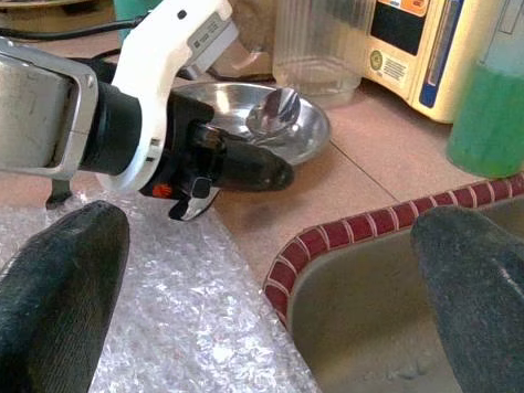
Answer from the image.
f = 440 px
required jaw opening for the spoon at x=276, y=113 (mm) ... 52
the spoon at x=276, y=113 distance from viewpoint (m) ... 0.389
